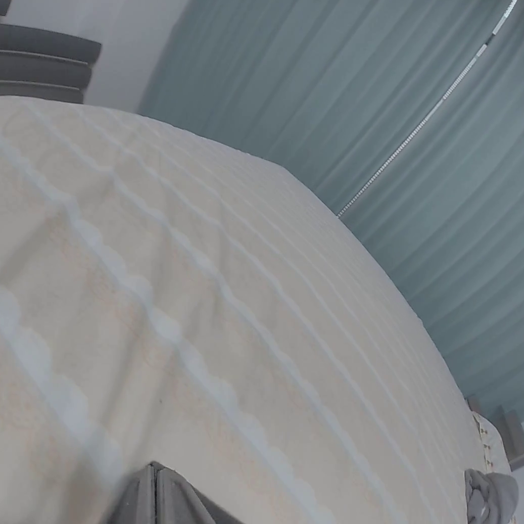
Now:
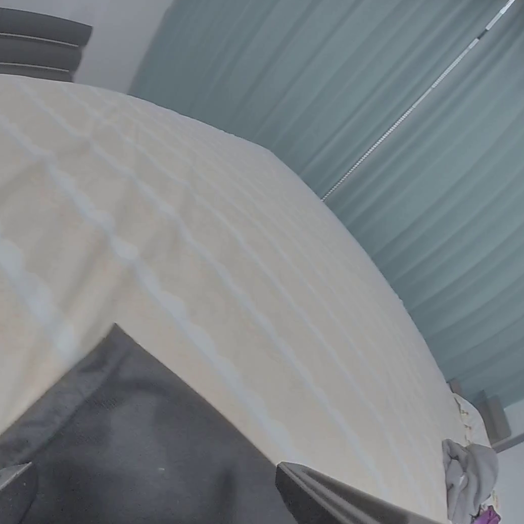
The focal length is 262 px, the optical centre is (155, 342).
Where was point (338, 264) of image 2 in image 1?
[366, 295]
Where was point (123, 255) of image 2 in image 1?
[165, 335]
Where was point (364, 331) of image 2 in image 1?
[396, 372]
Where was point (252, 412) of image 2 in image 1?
[302, 504]
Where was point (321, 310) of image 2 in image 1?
[358, 360]
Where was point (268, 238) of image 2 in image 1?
[304, 281]
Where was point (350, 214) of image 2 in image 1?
[367, 230]
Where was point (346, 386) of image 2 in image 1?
[385, 445]
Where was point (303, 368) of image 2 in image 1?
[347, 437]
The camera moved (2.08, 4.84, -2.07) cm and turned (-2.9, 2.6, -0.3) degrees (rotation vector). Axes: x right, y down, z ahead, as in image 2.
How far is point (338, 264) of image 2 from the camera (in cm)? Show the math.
Match in image 1: (366, 295)
Lens distortion: too large to triangulate
Estimated depth ≈ 46.2 cm
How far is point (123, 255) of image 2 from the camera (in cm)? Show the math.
Match in image 1: (165, 335)
Lens distortion: small
Without the rotation = (165, 335) rotated by (2.9, -2.6, 0.3) degrees = (153, 322)
Parallax in y = 322 - 255 = 67 px
Pixels from centre = 322 - 342 = -20 px
Depth = (focal length · move down - pixels from centre · move ahead) / parallax = (262 · 4.84 - (-20) · (-2.07)) / 67 = (1268.08 - 41.4) / 67 = 1226.68 / 67 = 18.3 cm
